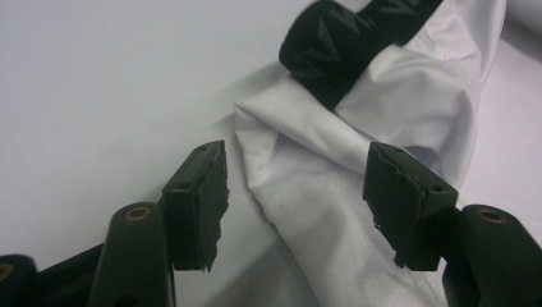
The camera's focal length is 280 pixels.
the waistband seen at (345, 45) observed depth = 12 centimetres
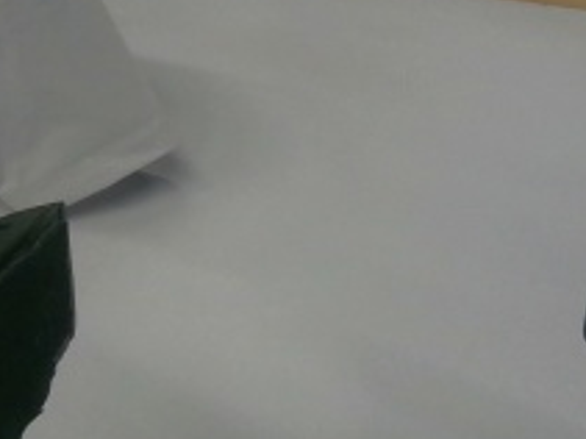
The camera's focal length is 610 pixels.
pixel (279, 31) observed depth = 40 centimetres
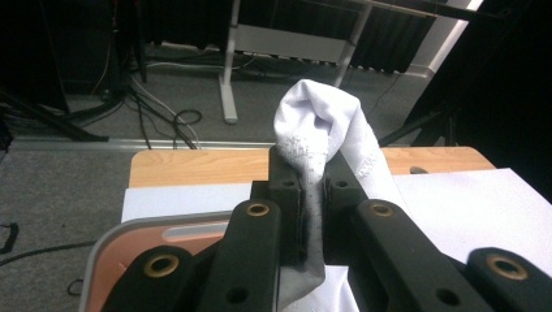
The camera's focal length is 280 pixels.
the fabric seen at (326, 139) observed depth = 9 centimetres
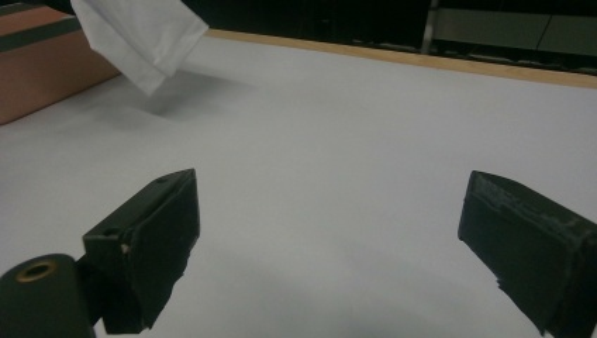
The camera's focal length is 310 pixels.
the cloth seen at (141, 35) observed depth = 30 centimetres
